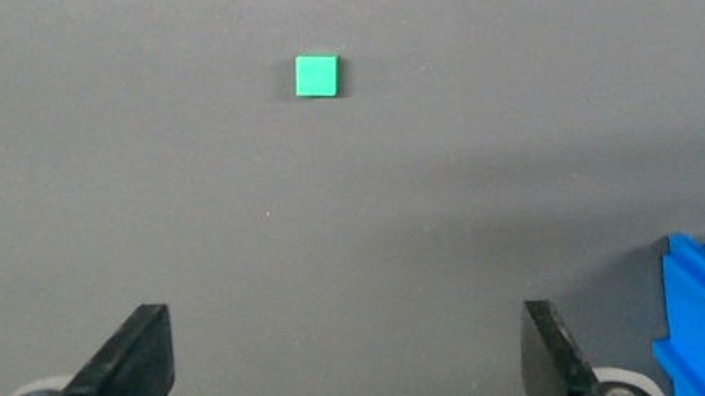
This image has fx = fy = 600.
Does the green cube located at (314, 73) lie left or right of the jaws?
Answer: Left.
